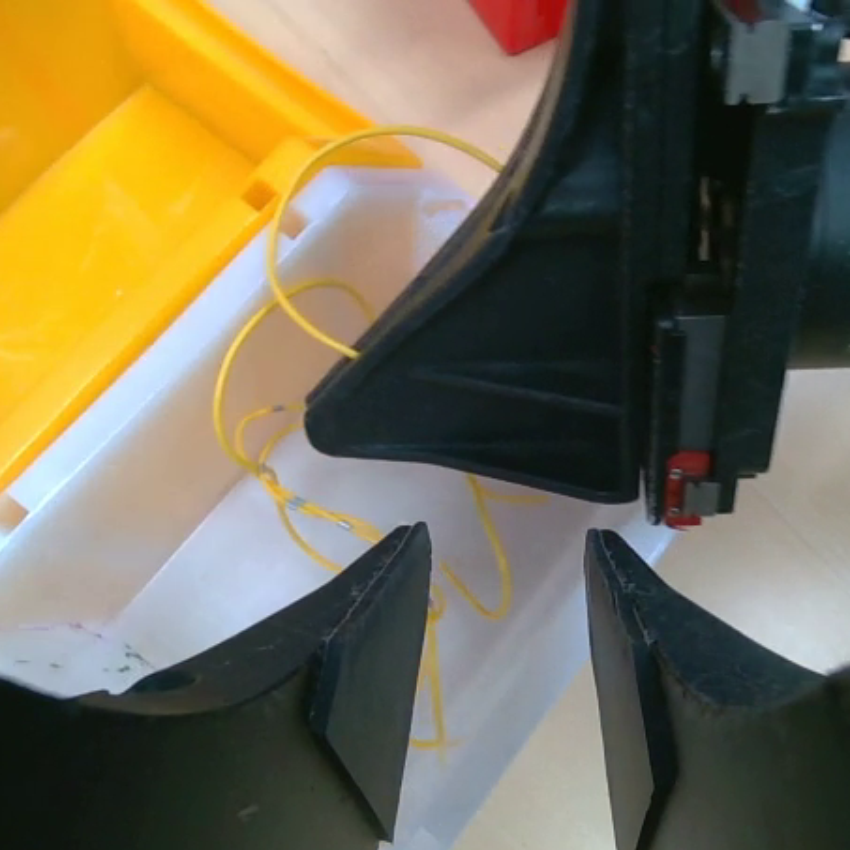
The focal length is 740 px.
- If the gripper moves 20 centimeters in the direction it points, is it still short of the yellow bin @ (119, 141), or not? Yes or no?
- no
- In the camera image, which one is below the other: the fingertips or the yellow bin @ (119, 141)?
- the fingertips
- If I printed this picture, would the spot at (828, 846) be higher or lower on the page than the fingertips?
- lower
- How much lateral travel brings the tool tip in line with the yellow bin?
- left by 13.6 centimeters
